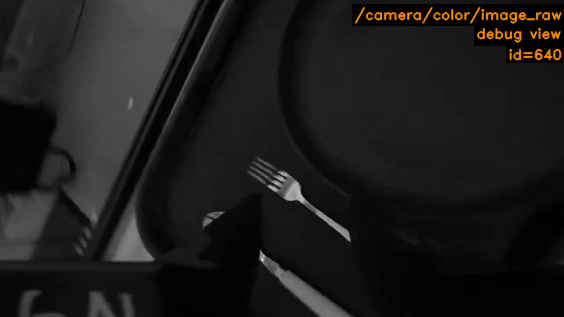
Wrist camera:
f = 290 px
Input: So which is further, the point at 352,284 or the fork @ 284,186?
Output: The fork @ 284,186
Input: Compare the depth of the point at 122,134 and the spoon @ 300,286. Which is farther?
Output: The point at 122,134
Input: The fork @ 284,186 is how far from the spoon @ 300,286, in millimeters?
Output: Approx. 89 mm
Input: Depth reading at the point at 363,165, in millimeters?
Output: Approx. 241 mm
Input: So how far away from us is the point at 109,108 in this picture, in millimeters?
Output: Approx. 357 mm
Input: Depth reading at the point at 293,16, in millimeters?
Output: Approx. 259 mm
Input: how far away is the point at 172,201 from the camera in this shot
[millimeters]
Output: Approx. 314 mm
